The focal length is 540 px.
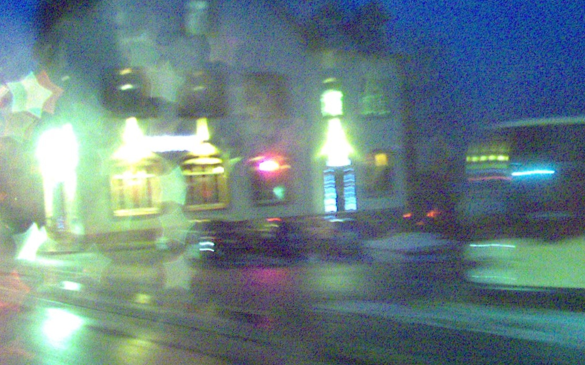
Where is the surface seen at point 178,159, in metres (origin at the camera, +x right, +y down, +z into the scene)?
(-5.27, -1.07, 24.53)

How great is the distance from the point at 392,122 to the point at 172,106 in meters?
13.4

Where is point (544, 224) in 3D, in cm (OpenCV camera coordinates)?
(391, 66, 931)

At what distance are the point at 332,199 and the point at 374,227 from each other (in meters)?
2.60

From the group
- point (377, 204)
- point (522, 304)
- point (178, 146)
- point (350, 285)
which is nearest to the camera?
point (522, 304)

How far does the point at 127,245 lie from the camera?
23.0 metres

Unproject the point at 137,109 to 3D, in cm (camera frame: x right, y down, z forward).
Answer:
(-710, -328, 2403)

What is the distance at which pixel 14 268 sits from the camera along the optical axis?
12.4 meters

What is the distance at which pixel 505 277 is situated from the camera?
30.8ft

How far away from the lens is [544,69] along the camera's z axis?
9.52 meters

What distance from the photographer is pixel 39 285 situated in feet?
31.2

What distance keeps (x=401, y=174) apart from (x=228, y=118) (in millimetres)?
11353

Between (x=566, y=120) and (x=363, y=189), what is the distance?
841 inches

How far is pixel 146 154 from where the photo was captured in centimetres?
2372

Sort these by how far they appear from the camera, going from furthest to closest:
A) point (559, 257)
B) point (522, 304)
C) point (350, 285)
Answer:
point (350, 285) > point (559, 257) > point (522, 304)

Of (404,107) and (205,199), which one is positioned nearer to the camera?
(205,199)

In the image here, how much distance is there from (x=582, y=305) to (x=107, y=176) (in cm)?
1856

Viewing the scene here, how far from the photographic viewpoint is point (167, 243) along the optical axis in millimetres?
21210

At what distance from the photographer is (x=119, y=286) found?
9.33 meters

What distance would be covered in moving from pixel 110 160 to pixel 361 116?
47.4ft

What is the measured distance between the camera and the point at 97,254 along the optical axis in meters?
20.3

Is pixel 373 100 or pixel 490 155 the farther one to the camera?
pixel 373 100

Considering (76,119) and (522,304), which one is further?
(76,119)
